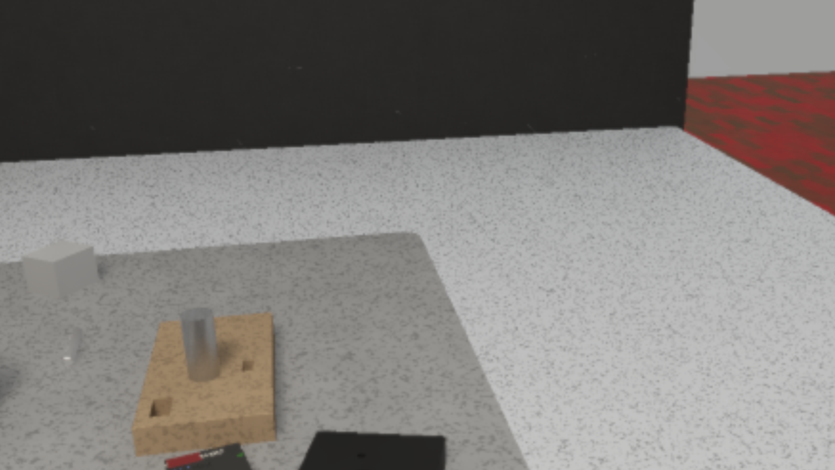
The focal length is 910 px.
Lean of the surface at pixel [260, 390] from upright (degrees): 90°
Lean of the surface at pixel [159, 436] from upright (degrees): 1°
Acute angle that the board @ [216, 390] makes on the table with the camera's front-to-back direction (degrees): 8°
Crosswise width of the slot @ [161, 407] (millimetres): 11 millimetres
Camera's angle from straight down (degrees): 71°
